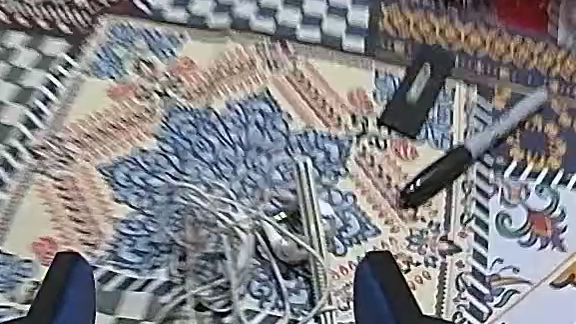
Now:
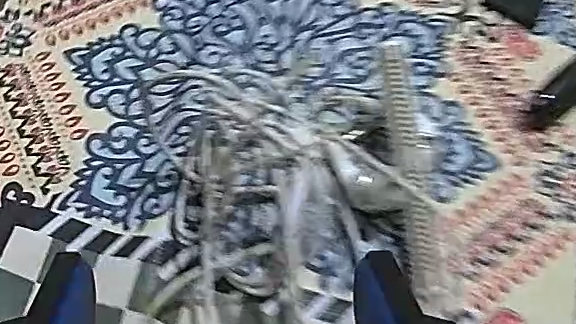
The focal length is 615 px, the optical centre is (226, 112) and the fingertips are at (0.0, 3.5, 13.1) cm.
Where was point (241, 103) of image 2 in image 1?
[210, 199]
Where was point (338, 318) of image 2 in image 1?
out of view
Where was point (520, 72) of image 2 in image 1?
[401, 169]
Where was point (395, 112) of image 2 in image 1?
[306, 203]
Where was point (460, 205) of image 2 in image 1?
[350, 258]
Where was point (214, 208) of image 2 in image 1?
[194, 262]
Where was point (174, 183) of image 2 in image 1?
[170, 248]
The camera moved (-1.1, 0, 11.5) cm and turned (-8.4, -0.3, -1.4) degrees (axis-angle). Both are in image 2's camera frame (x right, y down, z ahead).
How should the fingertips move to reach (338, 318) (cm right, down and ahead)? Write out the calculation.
Match in image 1: out of view, so can't triangulate
Estimated depth ≈ 15.7 cm
Right of the camera ≈ 3.0 cm
Down from the camera ≈ 5.5 cm
Offset = (right, down, depth) - fingertips = (3.0, 5.5, 15.7) - (0.0, 3.5, 13.1) = (3.0, 2.0, 2.6) cm
Between the fingers? no
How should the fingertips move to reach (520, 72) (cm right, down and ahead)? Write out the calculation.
Match in image 1: (401, 169)
Lens distortion: too large to triangulate
Estimated depth ≈ 20.3 cm
Right of the camera ≈ 10.6 cm
Down from the camera ≈ -1.4 cm
Offset = (right, down, depth) - fingertips = (10.6, -1.4, 20.3) - (0.0, 3.5, 13.1) = (10.6, -4.9, 7.2) cm
Between the fingers? no
